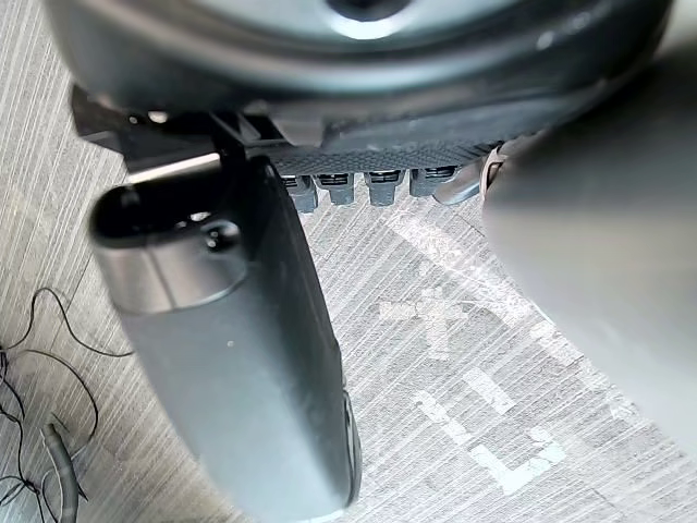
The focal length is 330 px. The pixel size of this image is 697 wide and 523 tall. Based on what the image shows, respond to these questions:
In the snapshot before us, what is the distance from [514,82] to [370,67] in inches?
0.87

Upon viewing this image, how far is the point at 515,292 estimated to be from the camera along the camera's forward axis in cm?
58.3

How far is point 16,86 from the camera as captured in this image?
2.389 ft

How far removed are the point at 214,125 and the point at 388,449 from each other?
2.701 ft

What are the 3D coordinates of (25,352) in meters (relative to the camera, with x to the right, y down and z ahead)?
(-0.989, 0.259, 0.967)

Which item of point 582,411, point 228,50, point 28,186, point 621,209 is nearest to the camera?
point 228,50

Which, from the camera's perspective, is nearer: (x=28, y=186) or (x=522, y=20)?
(x=522, y=20)

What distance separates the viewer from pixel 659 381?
73 millimetres

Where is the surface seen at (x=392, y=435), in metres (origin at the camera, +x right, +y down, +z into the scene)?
(0.082, 0.376, 0.732)

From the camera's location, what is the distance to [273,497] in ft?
0.214

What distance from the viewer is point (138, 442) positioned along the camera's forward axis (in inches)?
37.47

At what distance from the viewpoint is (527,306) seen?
1.919 feet

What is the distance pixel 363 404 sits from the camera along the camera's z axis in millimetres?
730

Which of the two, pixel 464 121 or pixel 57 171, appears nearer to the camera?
pixel 464 121

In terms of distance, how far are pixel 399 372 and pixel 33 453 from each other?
135.3 cm

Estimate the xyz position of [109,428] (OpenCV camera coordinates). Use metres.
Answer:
(-0.728, 0.481, 0.966)

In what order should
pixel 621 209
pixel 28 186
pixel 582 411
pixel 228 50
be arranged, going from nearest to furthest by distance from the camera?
pixel 228 50, pixel 621 209, pixel 582 411, pixel 28 186

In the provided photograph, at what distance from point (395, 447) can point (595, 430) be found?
391 millimetres

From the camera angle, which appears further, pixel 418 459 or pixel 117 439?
pixel 117 439

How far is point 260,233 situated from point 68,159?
977mm

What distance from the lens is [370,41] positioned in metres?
0.043

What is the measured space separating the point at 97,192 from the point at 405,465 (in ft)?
3.078

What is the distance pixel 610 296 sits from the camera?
0.253 feet
